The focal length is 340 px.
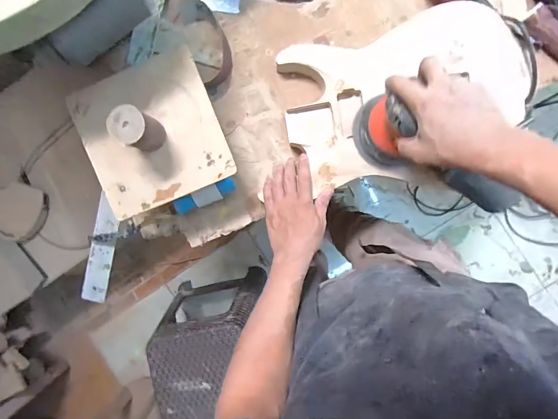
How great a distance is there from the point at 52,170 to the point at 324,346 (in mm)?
1026

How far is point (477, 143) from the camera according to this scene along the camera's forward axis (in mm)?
379

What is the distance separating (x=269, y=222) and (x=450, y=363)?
13.98 inches

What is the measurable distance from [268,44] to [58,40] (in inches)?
14.07

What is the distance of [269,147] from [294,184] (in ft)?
0.348

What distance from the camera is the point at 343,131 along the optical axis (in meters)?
0.585

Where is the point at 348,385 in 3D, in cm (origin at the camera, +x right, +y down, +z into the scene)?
(5.8, 15.0, 29.7)

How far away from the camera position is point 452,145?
39.5cm

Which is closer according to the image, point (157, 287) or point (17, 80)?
point (17, 80)

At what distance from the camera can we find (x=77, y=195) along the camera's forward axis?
3.463 ft

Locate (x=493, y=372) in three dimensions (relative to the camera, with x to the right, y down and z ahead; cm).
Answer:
(13.3, 10.2, 22.6)

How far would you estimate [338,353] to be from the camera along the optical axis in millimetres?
356

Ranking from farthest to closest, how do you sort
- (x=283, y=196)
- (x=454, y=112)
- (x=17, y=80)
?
(x=17, y=80)
(x=283, y=196)
(x=454, y=112)

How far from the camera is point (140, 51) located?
0.597 meters

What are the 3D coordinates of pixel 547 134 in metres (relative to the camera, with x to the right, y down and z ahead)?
(1.000, -0.283, 1.370)

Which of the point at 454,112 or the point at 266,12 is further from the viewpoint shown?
the point at 266,12

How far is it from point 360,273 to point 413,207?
91.8 centimetres

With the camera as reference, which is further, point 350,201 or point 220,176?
point 350,201

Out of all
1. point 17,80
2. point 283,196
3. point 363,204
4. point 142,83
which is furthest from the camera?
point 363,204

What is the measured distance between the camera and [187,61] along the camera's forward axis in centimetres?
48.1

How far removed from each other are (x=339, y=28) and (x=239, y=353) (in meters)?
0.561

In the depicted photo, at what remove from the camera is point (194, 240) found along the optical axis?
63.7 centimetres

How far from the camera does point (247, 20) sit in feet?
2.030
